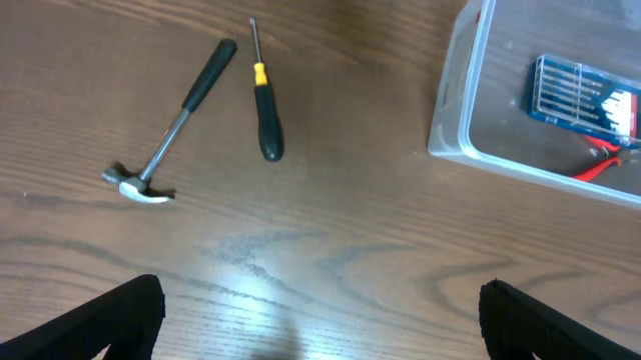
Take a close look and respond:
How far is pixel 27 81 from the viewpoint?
1.031 ft

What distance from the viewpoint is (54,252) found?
1.029 ft

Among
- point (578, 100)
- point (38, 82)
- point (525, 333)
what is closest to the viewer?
point (525, 333)

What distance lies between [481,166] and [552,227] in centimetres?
10.9

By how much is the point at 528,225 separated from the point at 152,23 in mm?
453

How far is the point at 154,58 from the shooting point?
32.5 cm

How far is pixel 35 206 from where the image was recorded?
12.32 inches

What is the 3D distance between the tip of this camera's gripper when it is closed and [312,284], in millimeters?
252

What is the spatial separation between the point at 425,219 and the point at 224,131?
0.229 meters

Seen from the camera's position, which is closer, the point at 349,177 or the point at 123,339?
the point at 123,339

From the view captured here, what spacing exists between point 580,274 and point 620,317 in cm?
6.9

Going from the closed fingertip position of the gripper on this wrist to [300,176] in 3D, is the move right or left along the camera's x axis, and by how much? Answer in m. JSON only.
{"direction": "left", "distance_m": 0.022}

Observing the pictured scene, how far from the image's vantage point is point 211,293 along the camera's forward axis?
32.7 cm

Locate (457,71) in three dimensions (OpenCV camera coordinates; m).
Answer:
(0.121, -0.099, 0.293)

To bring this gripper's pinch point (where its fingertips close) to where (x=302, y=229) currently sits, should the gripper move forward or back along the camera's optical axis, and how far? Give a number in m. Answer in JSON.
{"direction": "forward", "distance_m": 0.241}

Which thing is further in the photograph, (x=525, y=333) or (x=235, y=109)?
(x=235, y=109)

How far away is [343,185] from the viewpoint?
341 millimetres

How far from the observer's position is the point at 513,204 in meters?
0.358

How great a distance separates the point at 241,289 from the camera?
0.330 meters

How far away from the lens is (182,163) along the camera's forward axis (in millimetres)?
326

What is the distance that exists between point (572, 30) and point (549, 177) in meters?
0.223

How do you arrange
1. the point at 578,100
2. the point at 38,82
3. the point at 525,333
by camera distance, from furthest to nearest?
1. the point at 578,100
2. the point at 38,82
3. the point at 525,333

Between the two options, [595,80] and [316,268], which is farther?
[595,80]

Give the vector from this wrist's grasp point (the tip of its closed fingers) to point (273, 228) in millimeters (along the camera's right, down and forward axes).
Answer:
(-49, 16, 238)

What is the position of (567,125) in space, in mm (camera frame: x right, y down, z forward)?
(266, -60, 350)

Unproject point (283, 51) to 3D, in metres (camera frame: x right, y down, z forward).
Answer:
(-0.041, -0.134, 0.337)

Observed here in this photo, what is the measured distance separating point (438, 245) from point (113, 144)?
34.9 centimetres
